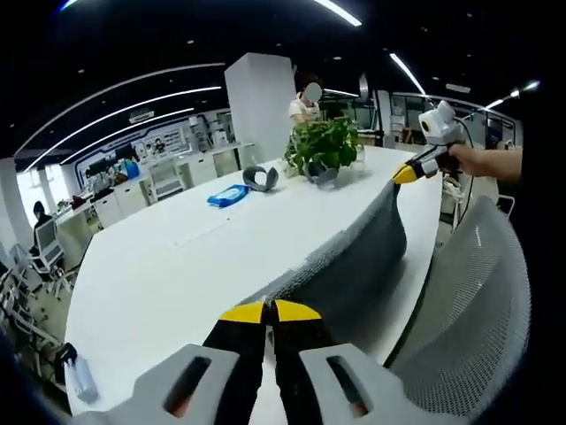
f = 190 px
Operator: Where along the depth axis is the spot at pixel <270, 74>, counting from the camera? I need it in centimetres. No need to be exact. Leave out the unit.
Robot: 296
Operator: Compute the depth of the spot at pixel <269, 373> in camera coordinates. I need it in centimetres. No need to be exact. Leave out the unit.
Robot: 20
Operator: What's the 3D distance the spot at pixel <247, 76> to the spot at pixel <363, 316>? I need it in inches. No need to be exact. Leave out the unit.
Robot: 153
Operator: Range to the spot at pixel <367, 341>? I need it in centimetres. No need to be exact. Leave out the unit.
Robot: 21
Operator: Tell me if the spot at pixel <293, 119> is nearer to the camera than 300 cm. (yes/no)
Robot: yes
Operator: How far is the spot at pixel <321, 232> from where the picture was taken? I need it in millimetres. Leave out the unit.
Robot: 495
